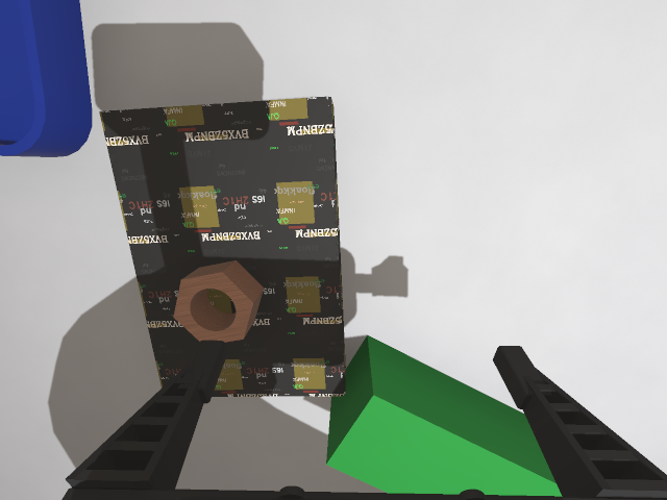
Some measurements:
**How far from the camera would you say the surface at (603, 261) is, in inches? Return JSON.**
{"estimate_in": 7.6}

**Give me the range from the camera to the surface at (290, 231). In inches, please. Return JSON.**
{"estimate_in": 6.7}

**How far is the nut at (210, 317) to the surface at (369, 285), in inches? Return JSON.**
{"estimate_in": 3.9}

**What's the depth of the nut at (210, 317) in this frame, in inches? Return JSON.**
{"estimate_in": 6.9}

**How far from the camera would you say the book at (247, 216) is, in inches? Return JSON.**
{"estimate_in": 6.7}

**I'm trying to tell which is farther from the camera, the surface at (369, 285) or the surface at (66, 459). Return JSON.**
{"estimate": "surface at (66, 459)"}

**Between the block at (429, 431) and the book at (247, 216), how far is it, in inches? Return JSON.**
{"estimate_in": 5.9}

